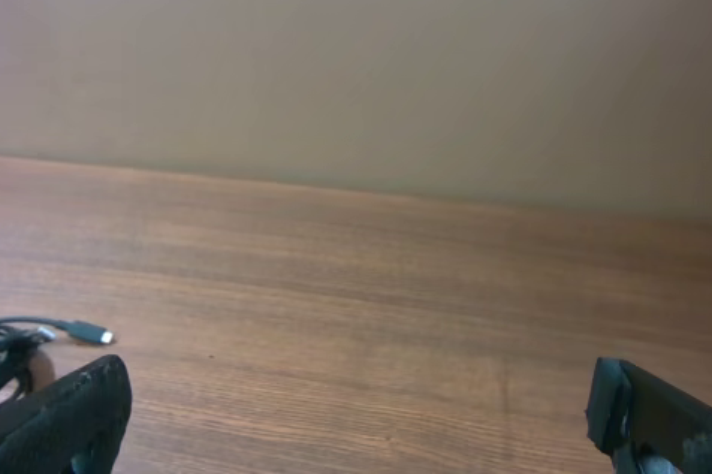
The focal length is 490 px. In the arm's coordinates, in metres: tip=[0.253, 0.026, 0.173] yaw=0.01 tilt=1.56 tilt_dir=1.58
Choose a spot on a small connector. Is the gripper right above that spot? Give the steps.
Small connector: at (89, 332)
Where the gripper would land: below the picture
Gap right in the picture: about -0.200 m
Gap up in the picture: about 0.213 m
Picture right, in the arm's axes = (cos(yaw), sin(yaw)) = (cos(0.01), sin(0.01)) = (1.000, 0.010)
Picture up, in the arm's axes = (-sin(yaw), cos(yaw)) = (-0.010, 1.000)
Move = gap right * picture right + gap up * picture up = -0.200 * (1.000, 0.010) + 0.213 * (-0.010, 1.000) = (-0.202, 0.211) m
New position = tip + move = (0.253, 0.026) + (-0.202, 0.211) = (0.051, 0.237) m
Length of the move = sqrt((-0.202)^2 + 0.211^2) = 0.292 m
Lined up (within 0.02 m)? 0.292 >= 0.02, so no
